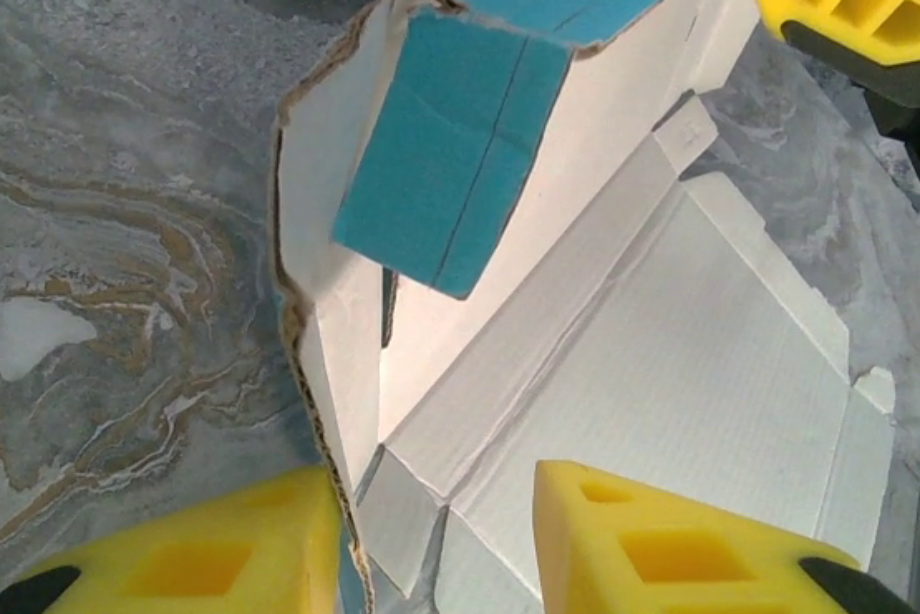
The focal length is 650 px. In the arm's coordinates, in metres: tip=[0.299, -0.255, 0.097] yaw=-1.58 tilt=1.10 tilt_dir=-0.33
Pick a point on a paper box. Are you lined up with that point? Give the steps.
Paper box: pixel (509, 287)
Where the gripper would land if lowered vertically: (252, 561)
Error right in the image ≈ 0.078 m
Error up in the image ≈ 0.094 m
Image right, in the arm's axes = (cos(yaw), sin(yaw)) = (cos(-1.58), sin(-1.58)) = (-0.009, -1.000)
Image up, in the arm's axes = (-sin(yaw), cos(yaw)) = (1.000, -0.009)
Move = error right × image right + error up × image up = 0.078 × (-0.009, -1.000) + 0.094 × (1.000, -0.009) = (0.093, -0.079) m
Target = tip + move = (0.299, -0.255) + (0.093, -0.079) = (0.392, -0.334) m
Distance to move = √(0.093² + (-0.079)²) = 0.122 m
Lined up (within 0.02 m)? 0.122 ≥ 0.02, so no
